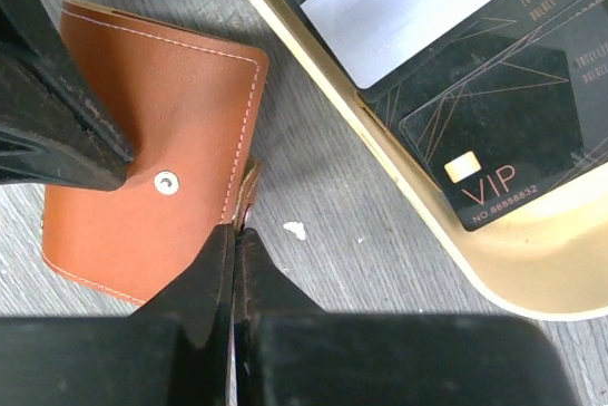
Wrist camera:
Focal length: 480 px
Along the camera's viewing axis, the black card at (x=584, y=92) is 16 cm out.
Looking down the gripper's axis, the fingertips are behind the card holder at (x=174, y=78) by 4 cm.
For alignment with the black card at (x=584, y=92), the direction of travel is right.
